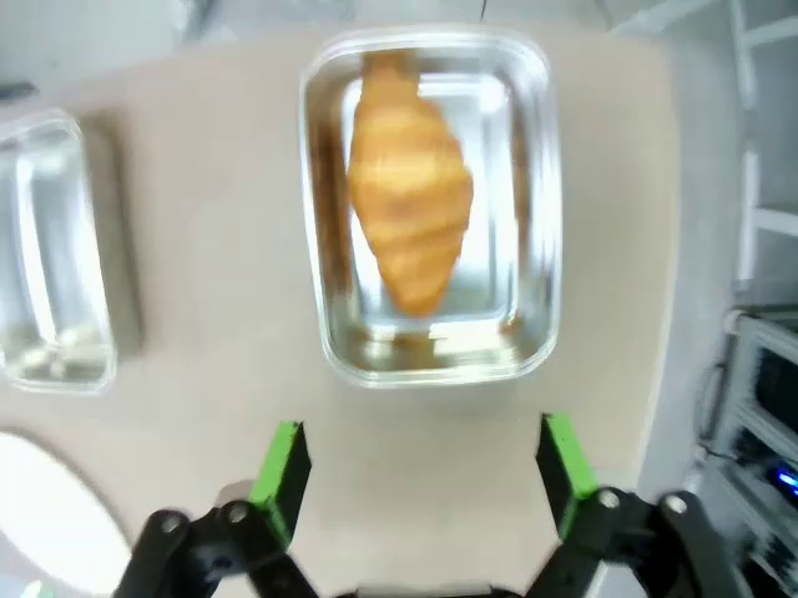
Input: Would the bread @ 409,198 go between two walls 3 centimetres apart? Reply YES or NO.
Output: NO
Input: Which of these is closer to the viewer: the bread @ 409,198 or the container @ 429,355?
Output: the bread
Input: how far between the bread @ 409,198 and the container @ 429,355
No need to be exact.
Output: about 10 centimetres
